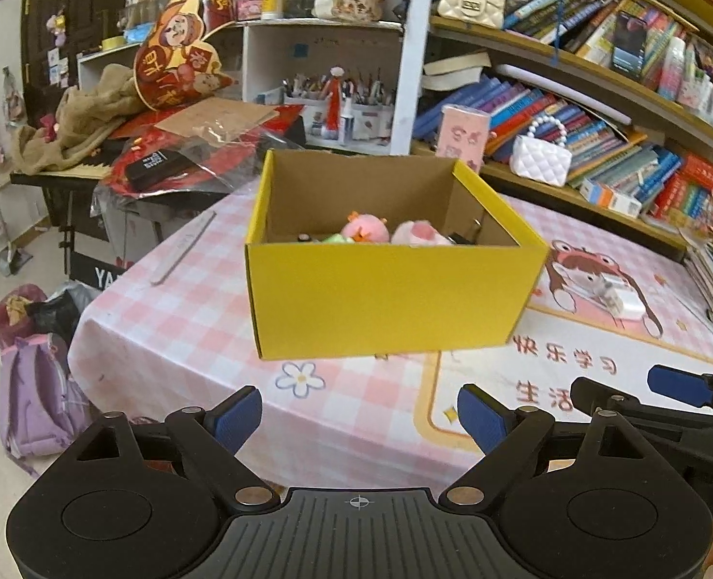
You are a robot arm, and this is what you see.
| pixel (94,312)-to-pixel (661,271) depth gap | 21.5 cm |
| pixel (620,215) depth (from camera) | 62.2 cm |
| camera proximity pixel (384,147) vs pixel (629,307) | pixel (629,307) |
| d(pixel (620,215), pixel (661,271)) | 15.7 cm |
